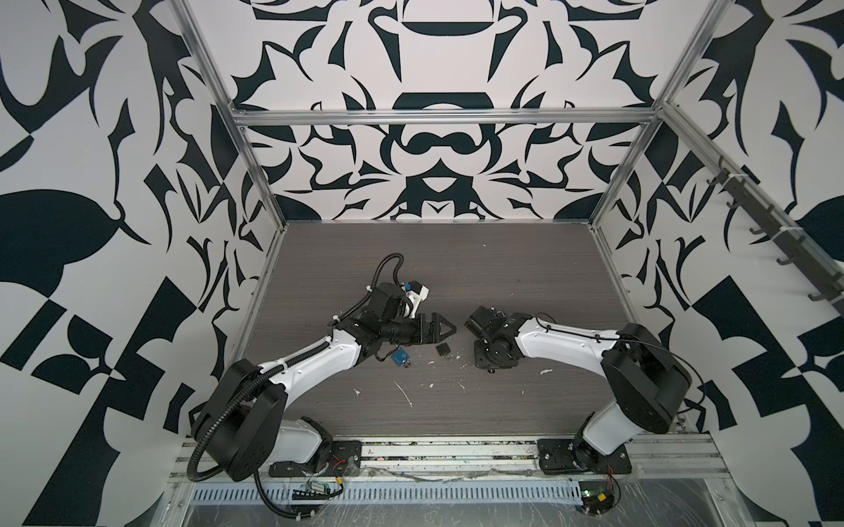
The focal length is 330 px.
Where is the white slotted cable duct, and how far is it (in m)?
(352, 492), 0.718 m
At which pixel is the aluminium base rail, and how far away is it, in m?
(380, 458), 0.767 m
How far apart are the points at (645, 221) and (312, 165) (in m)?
1.063
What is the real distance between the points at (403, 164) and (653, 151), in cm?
77.3
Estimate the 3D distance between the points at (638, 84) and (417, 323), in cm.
87.7
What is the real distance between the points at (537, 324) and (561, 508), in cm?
41.3
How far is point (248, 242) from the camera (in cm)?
107.9
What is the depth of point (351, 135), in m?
1.019
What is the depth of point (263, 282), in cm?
112.9
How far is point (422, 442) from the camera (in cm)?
78.9
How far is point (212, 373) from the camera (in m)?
0.887
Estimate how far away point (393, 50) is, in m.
0.839
